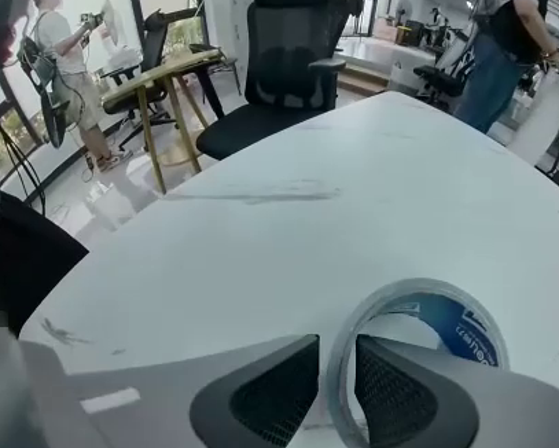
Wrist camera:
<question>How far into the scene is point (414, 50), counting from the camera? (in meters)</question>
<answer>approximately 1.99 m</answer>
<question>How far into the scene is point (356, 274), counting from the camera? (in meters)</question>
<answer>approximately 0.14 m</answer>
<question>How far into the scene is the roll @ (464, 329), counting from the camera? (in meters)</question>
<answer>approximately 0.08 m</answer>
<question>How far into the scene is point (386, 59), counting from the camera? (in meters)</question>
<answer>approximately 2.38 m</answer>
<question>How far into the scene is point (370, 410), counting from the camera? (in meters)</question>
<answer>approximately 0.07 m</answer>
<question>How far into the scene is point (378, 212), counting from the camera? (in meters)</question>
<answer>approximately 0.17 m</answer>
